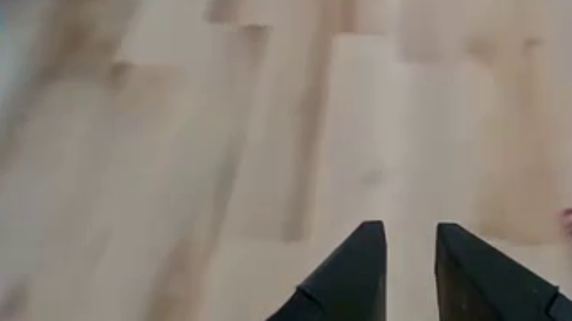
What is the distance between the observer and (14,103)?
335 mm

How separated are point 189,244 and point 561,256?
0.614 feet

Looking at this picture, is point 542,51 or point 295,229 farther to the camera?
point 542,51

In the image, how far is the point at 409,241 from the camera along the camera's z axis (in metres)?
0.27

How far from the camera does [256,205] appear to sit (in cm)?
28.8

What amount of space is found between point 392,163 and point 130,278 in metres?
0.14

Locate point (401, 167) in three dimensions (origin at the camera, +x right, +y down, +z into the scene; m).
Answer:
(0.064, 0.004, 0.297)

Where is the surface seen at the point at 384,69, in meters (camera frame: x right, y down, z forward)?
(0.063, -0.058, 0.340)

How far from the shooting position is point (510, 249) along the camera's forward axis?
0.27 metres

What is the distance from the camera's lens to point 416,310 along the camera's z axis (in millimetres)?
251

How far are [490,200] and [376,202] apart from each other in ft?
0.20

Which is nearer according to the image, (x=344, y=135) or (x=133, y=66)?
(x=344, y=135)

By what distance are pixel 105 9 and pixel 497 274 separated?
1.175 ft

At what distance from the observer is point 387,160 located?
300 mm

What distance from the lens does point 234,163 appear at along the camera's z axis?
30.4cm

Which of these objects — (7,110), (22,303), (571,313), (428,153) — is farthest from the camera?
(7,110)

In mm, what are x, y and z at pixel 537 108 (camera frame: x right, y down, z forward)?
(155, -32, 318)

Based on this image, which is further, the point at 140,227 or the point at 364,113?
the point at 364,113

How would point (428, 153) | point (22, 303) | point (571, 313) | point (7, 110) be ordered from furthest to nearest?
1. point (7, 110)
2. point (428, 153)
3. point (22, 303)
4. point (571, 313)

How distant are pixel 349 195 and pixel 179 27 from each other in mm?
167

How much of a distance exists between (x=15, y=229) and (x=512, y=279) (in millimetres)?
268

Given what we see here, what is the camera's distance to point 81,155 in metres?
0.31

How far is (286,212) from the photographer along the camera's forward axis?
0.28 metres
